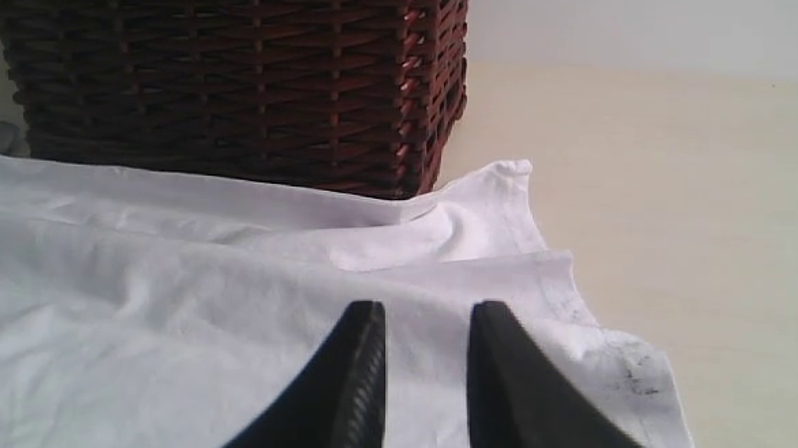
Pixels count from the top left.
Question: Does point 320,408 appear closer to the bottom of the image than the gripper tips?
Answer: yep

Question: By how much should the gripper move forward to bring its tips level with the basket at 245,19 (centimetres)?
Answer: 26.3 centimetres

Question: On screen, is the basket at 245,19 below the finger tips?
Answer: nope

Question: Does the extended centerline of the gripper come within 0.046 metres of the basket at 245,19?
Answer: nope

